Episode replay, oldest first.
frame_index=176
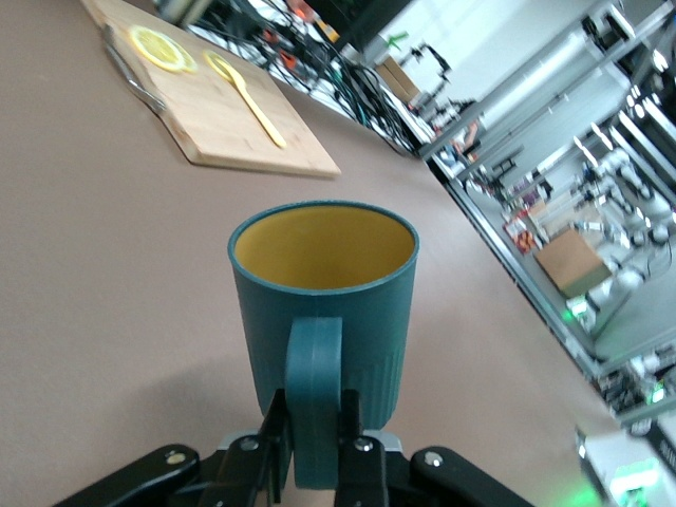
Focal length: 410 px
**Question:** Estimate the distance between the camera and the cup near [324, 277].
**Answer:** roughly 213 millimetres

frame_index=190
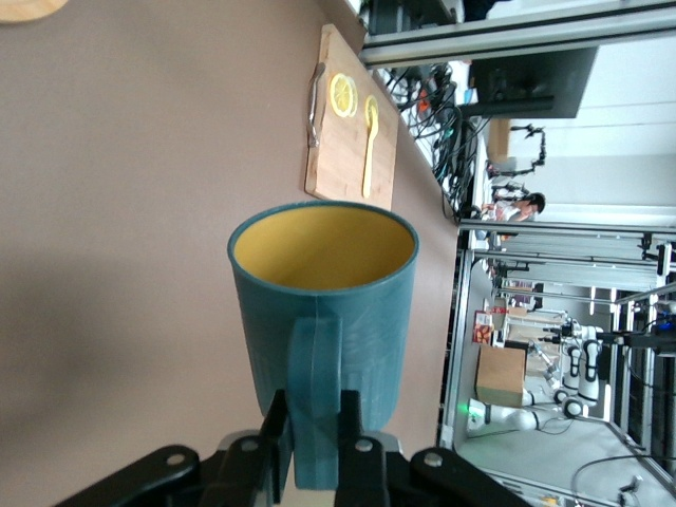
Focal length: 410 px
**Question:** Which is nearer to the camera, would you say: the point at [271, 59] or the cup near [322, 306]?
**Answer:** the cup near [322, 306]

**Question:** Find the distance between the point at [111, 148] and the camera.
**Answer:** roughly 297 millimetres

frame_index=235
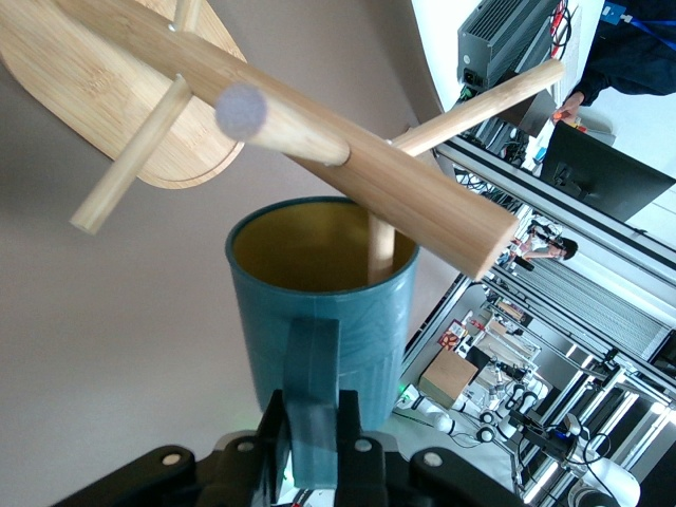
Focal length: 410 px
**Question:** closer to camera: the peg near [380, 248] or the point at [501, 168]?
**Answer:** the peg near [380, 248]

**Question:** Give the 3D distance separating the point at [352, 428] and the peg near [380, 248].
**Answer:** roughly 70 millimetres

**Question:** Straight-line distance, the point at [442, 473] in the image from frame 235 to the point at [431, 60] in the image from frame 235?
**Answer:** roughly 630 millimetres

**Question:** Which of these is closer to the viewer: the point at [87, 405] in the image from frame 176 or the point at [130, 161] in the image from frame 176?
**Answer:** the point at [87, 405] in the image from frame 176

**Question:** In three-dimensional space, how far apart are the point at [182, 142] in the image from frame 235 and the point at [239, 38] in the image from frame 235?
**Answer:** roughly 101 millimetres

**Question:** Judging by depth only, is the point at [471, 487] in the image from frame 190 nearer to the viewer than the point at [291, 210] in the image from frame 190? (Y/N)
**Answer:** Y

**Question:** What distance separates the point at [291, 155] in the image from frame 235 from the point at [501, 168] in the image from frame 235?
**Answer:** roughly 666 millimetres

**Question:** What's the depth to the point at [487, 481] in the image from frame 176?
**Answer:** roughly 100 millimetres

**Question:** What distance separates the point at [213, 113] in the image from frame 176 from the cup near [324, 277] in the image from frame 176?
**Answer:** roughly 334 millimetres

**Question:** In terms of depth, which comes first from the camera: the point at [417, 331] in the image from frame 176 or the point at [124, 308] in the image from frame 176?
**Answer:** the point at [124, 308] in the image from frame 176

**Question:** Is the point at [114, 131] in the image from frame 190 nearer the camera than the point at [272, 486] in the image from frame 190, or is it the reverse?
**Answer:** the point at [272, 486] in the image from frame 190

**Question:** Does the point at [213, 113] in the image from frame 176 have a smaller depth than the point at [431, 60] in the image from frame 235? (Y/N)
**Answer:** Y

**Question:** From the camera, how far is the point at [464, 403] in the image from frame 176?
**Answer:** roughly 532 millimetres

